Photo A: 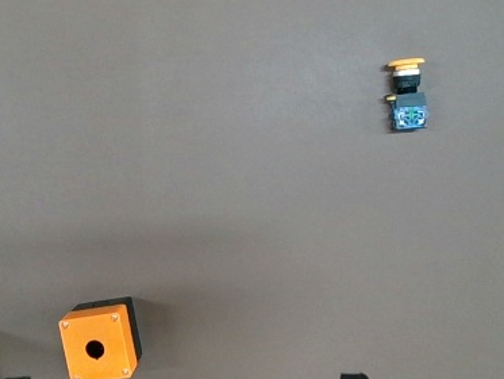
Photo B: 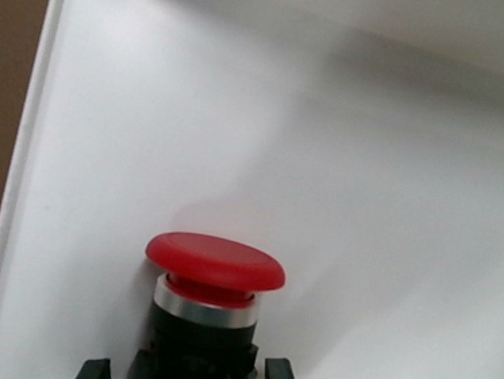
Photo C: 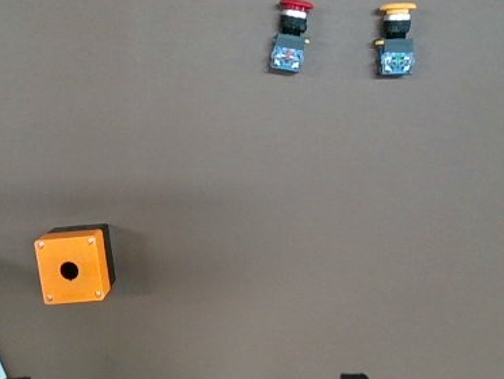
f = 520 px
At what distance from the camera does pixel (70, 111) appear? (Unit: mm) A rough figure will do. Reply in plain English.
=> Pixel (70, 111) lies at roughly 619 millimetres from the camera.
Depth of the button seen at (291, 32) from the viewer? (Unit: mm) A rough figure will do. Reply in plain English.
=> In this image, the depth of the button seen at (291, 32) is roughly 590 millimetres.
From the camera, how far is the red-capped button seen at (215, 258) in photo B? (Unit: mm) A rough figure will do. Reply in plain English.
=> Relative to the camera, the red-capped button seen at (215, 258) in photo B sits at a depth of 136 millimetres.
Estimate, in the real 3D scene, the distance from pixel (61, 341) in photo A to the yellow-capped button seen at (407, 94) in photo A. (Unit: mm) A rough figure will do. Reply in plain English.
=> The estimated distance from the yellow-capped button seen at (407, 94) in photo A to pixel (61, 341) in photo A is 508 millimetres.
